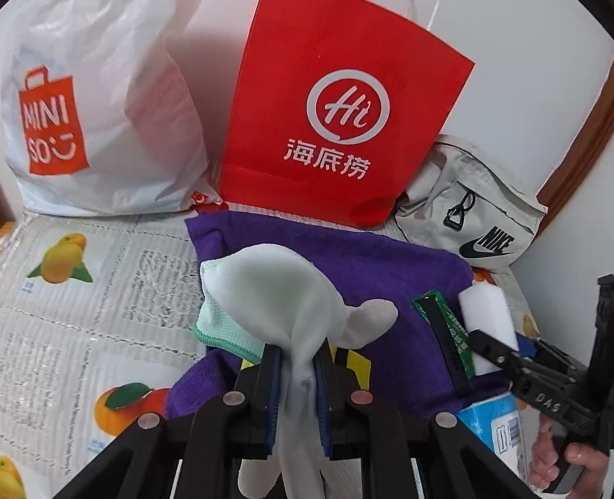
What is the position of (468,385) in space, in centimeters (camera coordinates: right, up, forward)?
(18.8, -15.0, 24.8)

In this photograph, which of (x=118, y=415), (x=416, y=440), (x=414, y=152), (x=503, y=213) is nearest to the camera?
(x=416, y=440)

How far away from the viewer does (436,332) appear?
11.46 inches

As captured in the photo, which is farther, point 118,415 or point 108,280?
point 108,280

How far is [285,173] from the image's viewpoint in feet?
1.015

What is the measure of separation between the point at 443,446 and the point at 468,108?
50.0cm

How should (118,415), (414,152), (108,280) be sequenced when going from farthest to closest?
(414,152) → (108,280) → (118,415)

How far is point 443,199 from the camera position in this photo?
36.6cm

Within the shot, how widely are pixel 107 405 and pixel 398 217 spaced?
17.39 inches

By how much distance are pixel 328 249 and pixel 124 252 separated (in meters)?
0.219

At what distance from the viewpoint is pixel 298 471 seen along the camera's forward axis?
8.7 cm

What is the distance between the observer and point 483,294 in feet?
0.719

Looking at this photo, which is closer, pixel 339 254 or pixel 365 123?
pixel 365 123

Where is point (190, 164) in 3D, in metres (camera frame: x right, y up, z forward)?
(-0.126, 0.095, 0.272)

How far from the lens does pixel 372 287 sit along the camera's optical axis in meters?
0.311

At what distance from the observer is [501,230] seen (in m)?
0.374

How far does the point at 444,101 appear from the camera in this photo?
0.804ft

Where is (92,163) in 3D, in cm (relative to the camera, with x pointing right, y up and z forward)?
(-17.8, 7.9, 17.4)

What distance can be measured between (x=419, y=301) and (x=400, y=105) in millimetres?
230

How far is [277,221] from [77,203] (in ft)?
0.714

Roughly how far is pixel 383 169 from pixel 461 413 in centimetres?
27.6

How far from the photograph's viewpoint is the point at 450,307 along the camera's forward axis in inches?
12.96

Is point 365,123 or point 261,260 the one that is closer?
point 261,260
